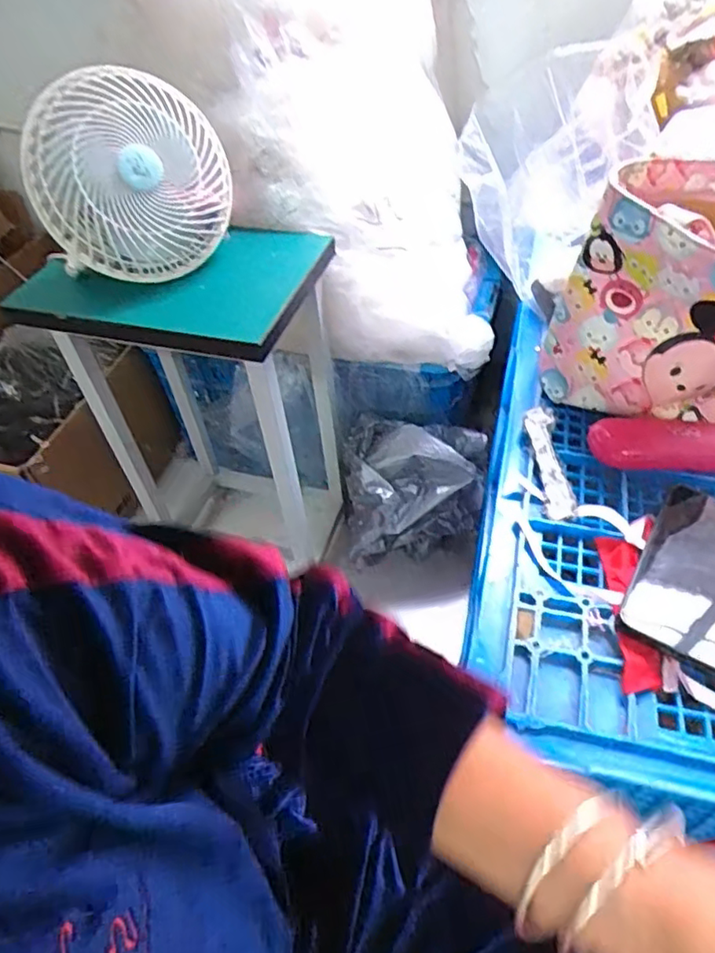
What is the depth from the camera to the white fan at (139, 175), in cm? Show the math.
Edge pixels: (123, 66), (123, 282)
Physical size across the line of sight: about 24.2 cm
Size in the image = 282 - 66 = 216 px
Focal length: about 610 px
Distance from the camera = focal length * physical size / size in the image = 610 * 24.2 / 216 = 68.3 cm
